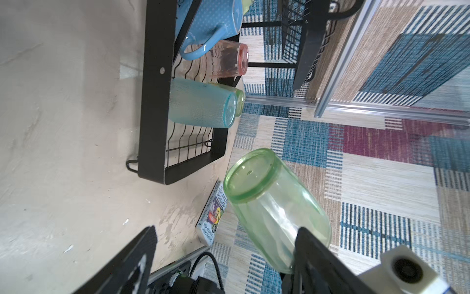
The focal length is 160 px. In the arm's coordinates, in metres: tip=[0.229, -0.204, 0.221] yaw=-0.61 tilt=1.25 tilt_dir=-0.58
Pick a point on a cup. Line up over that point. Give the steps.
Cup: pixel (203, 104)
Going straight down, the gripper lands at: (19, 169)
Offset right in the image: about 0.178 m
Offset up in the image: about 0.026 m
Image right, in the arm's axes = (cos(yaw), sin(yaw)) = (cos(-0.61), sin(-0.61)) = (0.820, -0.573)
Image up, in the arm's axes = (-sin(yaw), cos(yaw)) = (0.573, 0.820)
Move = offset right * image right + offset up * image up = 0.178 * (0.820, -0.573) + 0.026 * (0.573, 0.820) = (0.161, -0.081) m
Goal = tip + move = (0.229, -0.204) + (0.161, -0.081) = (0.390, -0.285) m
Distance to move = sqrt(0.161^2 + (-0.081)^2) = 0.180 m
Already lined up (within 0.02 m)? 0.180 >= 0.02, so no
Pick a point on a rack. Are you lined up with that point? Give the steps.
Rack: pixel (178, 148)
Going straight down, the gripper lands at: (19, 169)
Offset right in the image: about 0.226 m
Offset up in the image: about -0.086 m (measured in the arm's xy plane; from this camera angle, the point appears above the landing spot)
Image right, in the arm's axes = (cos(yaw), sin(yaw)) = (cos(-0.61), sin(-0.61)) = (0.820, -0.573)
Image up, in the arm's axes = (-sin(yaw), cos(yaw)) = (0.573, 0.820)
Move = offset right * image right + offset up * image up = 0.226 * (0.820, -0.573) + (-0.086) * (0.573, 0.820) = (0.136, -0.200) m
Goal = tip + move = (0.229, -0.204) + (0.136, -0.200) = (0.365, -0.404) m
Distance to move = sqrt(0.136^2 + (-0.200)^2) = 0.242 m
Lined up (within 0.02 m)? 0.242 >= 0.02, so no
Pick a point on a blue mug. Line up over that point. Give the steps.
Blue mug: pixel (216, 25)
Going straight down, the gripper lands at: (19, 169)
Offset right in the image: about 0.213 m
Offset up in the image: about 0.132 m
Image right, in the arm's axes = (cos(yaw), sin(yaw)) = (cos(-0.61), sin(-0.61)) = (0.820, -0.573)
Image up, in the arm's axes = (-sin(yaw), cos(yaw)) = (0.573, 0.820)
Move = offset right * image right + offset up * image up = 0.213 * (0.820, -0.573) + 0.132 * (0.573, 0.820) = (0.250, -0.014) m
Goal = tip + move = (0.229, -0.204) + (0.250, -0.014) = (0.479, -0.218) m
Distance to move = sqrt(0.250^2 + (-0.014)^2) = 0.250 m
Already lined up (within 0.02 m)? 0.250 >= 0.02, so no
